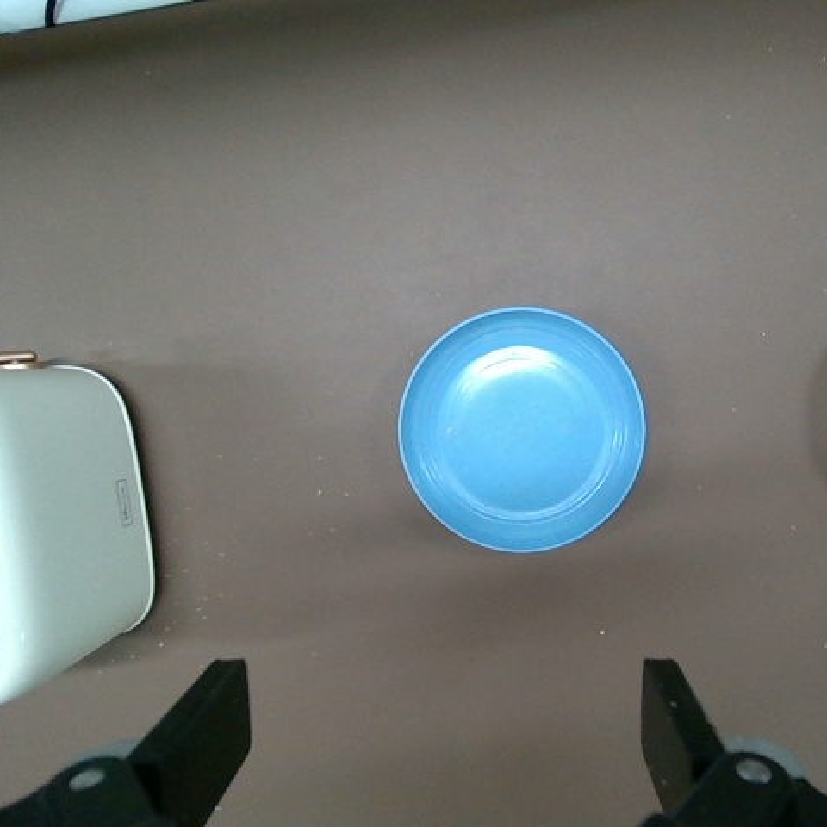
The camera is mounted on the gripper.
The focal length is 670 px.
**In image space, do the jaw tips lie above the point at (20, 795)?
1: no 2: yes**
2: yes

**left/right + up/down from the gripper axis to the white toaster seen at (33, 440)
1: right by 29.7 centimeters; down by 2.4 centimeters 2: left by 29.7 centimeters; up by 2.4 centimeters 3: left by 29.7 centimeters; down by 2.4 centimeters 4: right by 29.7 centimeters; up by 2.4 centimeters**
2: left by 29.7 centimeters; up by 2.4 centimeters

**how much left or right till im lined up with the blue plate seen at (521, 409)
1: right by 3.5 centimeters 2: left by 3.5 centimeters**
1: right by 3.5 centimeters

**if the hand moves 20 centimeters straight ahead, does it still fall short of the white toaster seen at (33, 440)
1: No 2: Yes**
2: Yes

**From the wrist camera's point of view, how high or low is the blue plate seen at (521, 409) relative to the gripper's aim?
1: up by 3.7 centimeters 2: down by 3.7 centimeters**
1: up by 3.7 centimeters

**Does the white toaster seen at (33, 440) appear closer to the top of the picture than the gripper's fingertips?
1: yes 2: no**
1: yes

